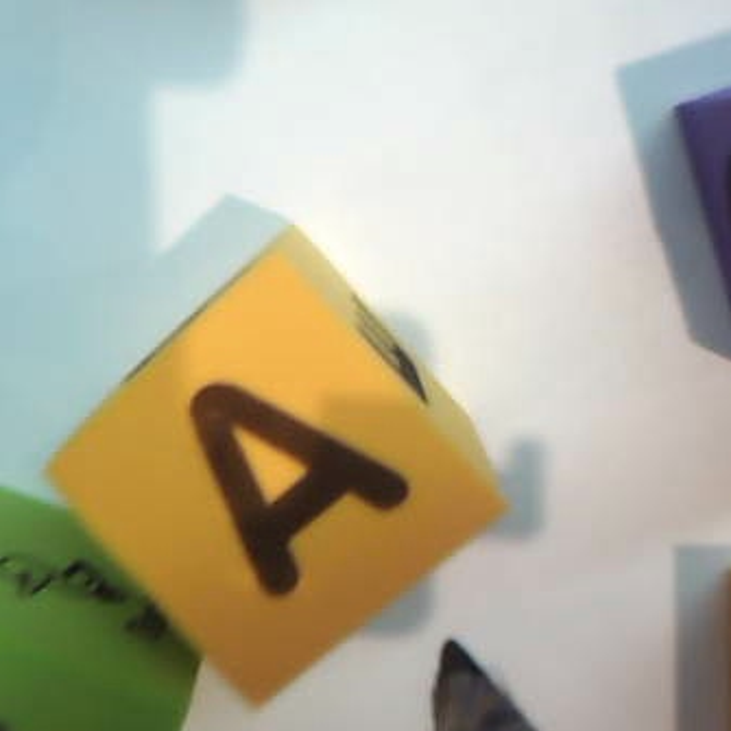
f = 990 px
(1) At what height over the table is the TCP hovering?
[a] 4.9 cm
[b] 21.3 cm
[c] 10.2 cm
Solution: [c] 10.2 cm
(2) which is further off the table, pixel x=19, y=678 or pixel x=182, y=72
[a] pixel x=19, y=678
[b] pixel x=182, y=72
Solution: [a] pixel x=19, y=678
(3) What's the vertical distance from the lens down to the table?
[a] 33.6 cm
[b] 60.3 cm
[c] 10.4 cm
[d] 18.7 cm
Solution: [d] 18.7 cm
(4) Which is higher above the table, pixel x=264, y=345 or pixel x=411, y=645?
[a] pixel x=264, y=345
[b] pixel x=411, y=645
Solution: [a] pixel x=264, y=345
